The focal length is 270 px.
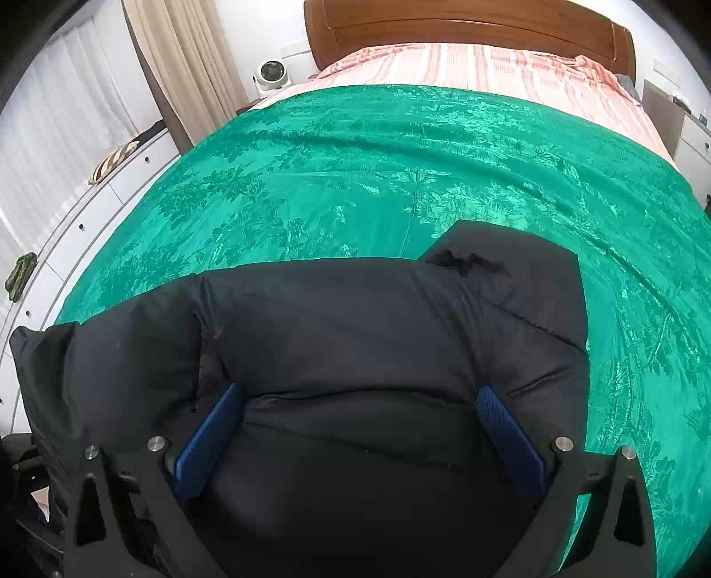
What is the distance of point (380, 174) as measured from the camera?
33.0cm

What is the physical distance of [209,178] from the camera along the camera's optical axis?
0.440 m

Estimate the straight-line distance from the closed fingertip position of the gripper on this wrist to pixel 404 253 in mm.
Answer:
152

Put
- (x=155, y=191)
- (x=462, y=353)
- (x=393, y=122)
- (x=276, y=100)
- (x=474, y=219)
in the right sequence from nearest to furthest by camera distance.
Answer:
(x=462, y=353) → (x=474, y=219) → (x=393, y=122) → (x=155, y=191) → (x=276, y=100)

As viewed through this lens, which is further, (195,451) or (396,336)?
(396,336)

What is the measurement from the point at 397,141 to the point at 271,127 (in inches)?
13.71

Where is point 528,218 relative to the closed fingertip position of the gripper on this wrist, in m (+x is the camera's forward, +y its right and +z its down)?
(0.124, 0.187, -0.133)

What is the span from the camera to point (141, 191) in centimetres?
122.5

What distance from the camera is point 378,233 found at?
0.880 feet

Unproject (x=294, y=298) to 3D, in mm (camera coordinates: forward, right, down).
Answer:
(130, -31, -3)

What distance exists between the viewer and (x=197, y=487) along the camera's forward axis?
2.18 inches

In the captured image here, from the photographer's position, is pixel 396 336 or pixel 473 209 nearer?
pixel 396 336

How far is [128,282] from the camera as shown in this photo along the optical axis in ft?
1.059

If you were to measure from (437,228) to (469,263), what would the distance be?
124 millimetres

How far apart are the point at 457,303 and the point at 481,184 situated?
0.242 meters

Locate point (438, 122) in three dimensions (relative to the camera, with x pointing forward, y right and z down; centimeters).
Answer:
(41.8, 14.9, -34.4)

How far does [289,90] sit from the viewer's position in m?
0.948

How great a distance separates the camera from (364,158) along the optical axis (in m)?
0.361

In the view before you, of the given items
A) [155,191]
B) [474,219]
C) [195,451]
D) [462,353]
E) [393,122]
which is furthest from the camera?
[155,191]

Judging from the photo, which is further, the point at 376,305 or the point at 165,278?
the point at 165,278

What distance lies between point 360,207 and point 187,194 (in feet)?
1.255

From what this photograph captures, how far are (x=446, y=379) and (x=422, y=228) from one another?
0.189m

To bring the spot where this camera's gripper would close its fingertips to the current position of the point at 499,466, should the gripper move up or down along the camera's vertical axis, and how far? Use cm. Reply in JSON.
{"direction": "down", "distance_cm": 2.5}

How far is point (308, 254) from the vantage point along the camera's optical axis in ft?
0.877

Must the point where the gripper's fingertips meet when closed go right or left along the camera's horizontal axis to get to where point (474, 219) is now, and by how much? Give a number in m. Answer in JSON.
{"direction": "right", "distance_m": 0.120}

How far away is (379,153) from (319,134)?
154 mm

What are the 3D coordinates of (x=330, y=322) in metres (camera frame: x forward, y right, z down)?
(0.123, -0.013, 0.008)
